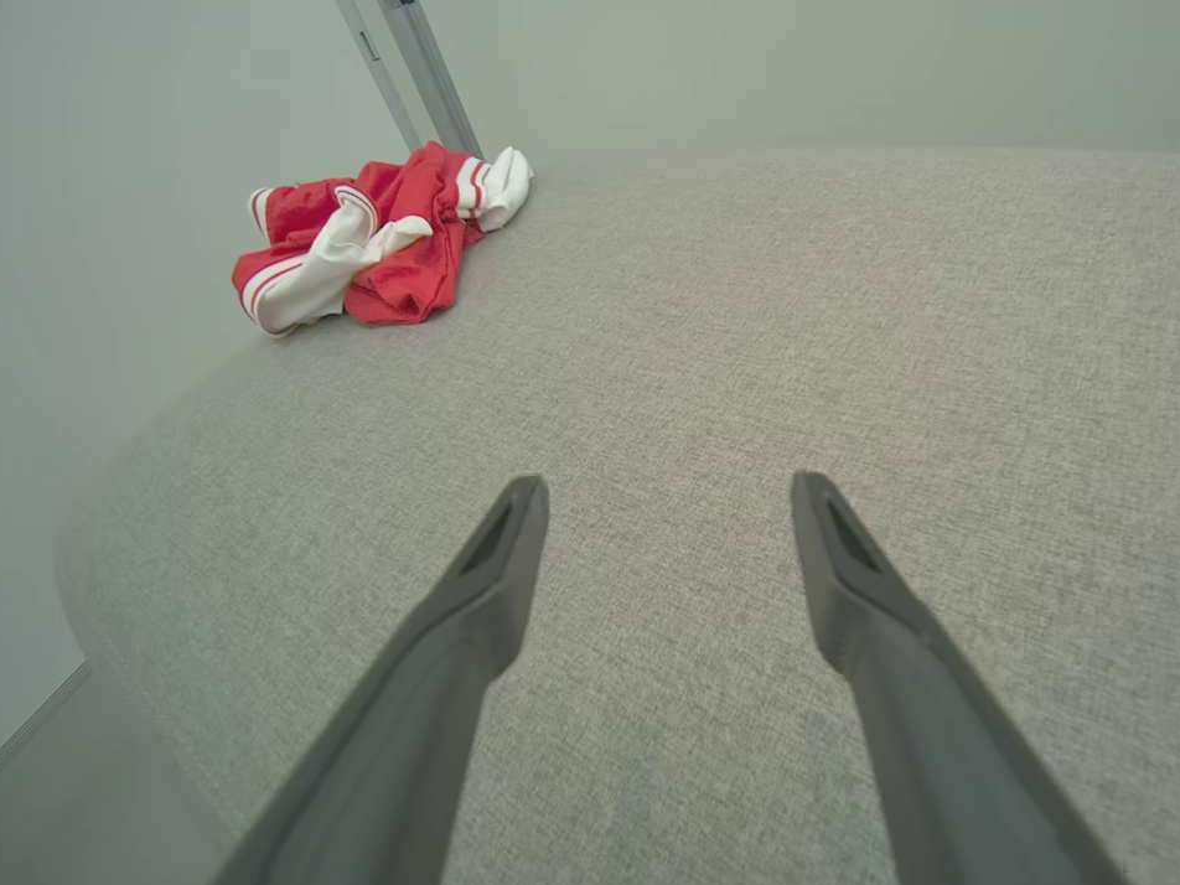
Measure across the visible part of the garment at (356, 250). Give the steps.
Physical span: about 19.1 cm
Edge pixels: (235, 284), (519, 206)
Span in pixels = sqrt((519 - 235)^2 + (284 - 206)^2) = 295 px
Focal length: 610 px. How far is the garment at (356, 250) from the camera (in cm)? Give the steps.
Depth = focal length * physical span / span in pixels = 610 * 19.1 / 295 = 39.5 cm
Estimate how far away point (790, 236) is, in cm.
31.4
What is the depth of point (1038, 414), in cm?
19.5
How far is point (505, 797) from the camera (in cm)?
17.2
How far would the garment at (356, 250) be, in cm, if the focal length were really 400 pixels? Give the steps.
Depth = focal length * physical span / span in pixels = 400 * 19.1 / 295 = 25.9 cm
